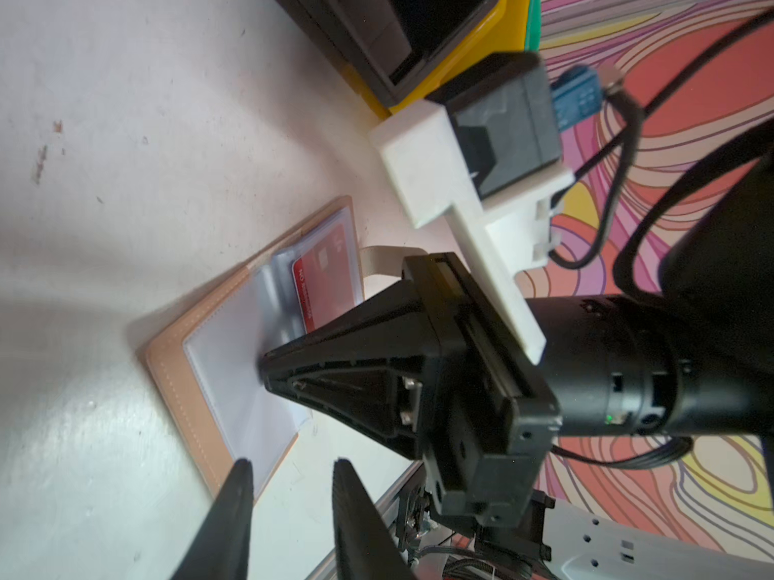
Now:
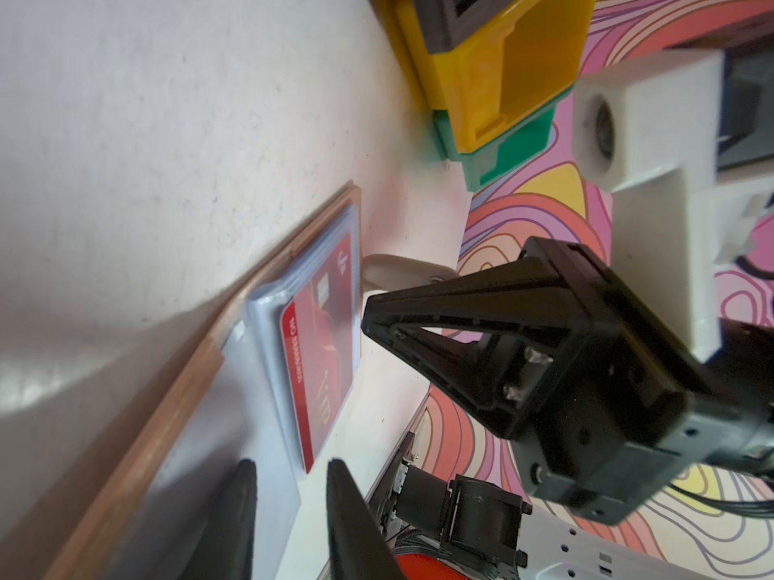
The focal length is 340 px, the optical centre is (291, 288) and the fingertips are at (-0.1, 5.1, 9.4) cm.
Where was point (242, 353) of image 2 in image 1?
[265, 281]
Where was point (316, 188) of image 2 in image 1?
[315, 195]
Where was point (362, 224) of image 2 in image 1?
[355, 221]
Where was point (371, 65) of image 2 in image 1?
[347, 117]
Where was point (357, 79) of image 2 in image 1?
[339, 127]
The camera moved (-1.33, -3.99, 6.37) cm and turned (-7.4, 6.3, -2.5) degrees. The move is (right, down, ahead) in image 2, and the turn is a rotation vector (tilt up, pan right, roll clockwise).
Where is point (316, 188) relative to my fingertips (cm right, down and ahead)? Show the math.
Same point in image 1: (315, 195)
Lens distortion: small, but non-square pixels can throw off triangulation
Estimated depth ≈ 12.3 cm
Right of the camera ≈ 0.9 cm
Down from the camera ≈ -3.4 cm
From the fingertips = (right, down, depth) − fingertips = (0.9, -3.4, 12.3) − (-0.1, 5.1, 9.4) = (1.0, -8.5, 2.9) cm
Between the fingers? no
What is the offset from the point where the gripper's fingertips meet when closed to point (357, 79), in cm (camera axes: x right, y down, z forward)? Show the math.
Same point in image 1: (339, 127)
Lens distortion: small
Without the rotation = (339, 127) rotated by (7.4, -6.3, 2.5) degrees = (312, 73)
Shift in x = 312 − 357 = -45 px
Pixels from centre = 312 − 291 = 21 px
Depth = (focal length × move right − pixels from centre × move ahead) / shift = (340 × (-1.33) − 21 × 6.37) / (-45) = (-452.2 − 133.77) / (-45) = -585.97 / (-45) = 13.0 cm
Right of the camera ≈ 2.5 cm
Down from the camera ≈ -7.5 cm
From the fingertips = (right, down, depth) − fingertips = (2.5, -7.5, 13.0) − (-0.1, 5.1, 9.4) = (2.6, -12.6, 3.6) cm
Between the fingers? no
